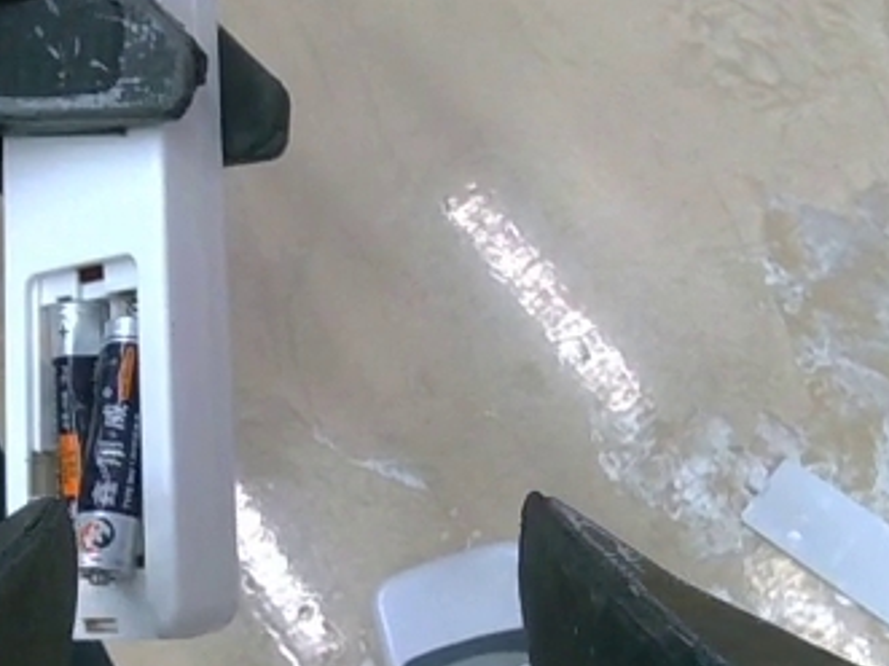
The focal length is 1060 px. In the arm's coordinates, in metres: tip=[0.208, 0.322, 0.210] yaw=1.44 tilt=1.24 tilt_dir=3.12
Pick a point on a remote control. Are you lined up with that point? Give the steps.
Remote control: at (452, 610)
Spot straight below the gripper: (492, 651)
Error right in the image ≈ -0.011 m
Error up in the image ≈ 0.013 m
Image right, in the arm's axes = (cos(yaw), sin(yaw)) = (cos(1.44), sin(1.44)) = (0.130, 0.991)
Image up, in the arm's axes = (-sin(yaw), cos(yaw)) = (-0.991, 0.130)
Move = error right × image right + error up × image up = -0.011 × (0.130, 0.991) + 0.013 × (-0.991, 0.130) = (-0.014, -0.009) m
New position = tip + move = (0.208, 0.322) + (-0.014, -0.009) = (0.194, 0.313) m
Distance to move = √((-0.014)² + (-0.009)²) = 0.017 m
Lined up (within 0.02 m)? 0.017 < 0.02, so yes
